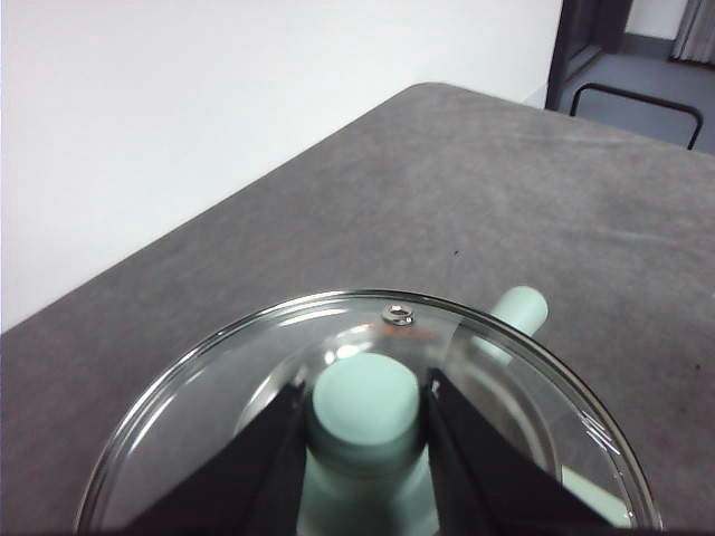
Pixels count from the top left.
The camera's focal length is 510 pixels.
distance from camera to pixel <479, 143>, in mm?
The depth is 724 mm.
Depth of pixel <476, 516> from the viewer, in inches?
Around 2.9 in.
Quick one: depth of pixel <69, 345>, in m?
About 0.473 m.
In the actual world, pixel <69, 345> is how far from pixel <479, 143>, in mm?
Somewhere around 563 mm.
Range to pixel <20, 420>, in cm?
Looks like 41.8 cm.
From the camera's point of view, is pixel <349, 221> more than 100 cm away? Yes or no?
No
